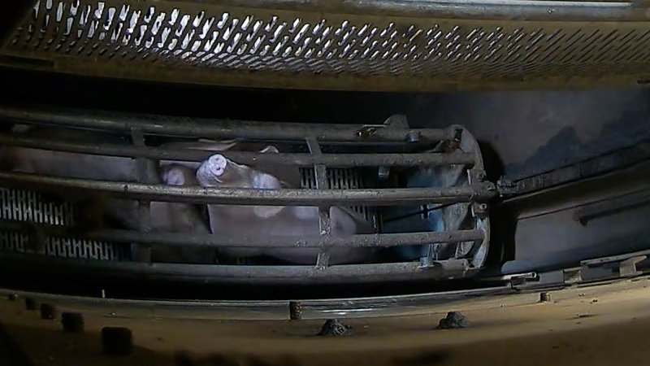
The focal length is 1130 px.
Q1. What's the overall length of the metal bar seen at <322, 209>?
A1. Approximately 1.8 feet.

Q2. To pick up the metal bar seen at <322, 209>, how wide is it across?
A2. Approximately 0.1 feet.

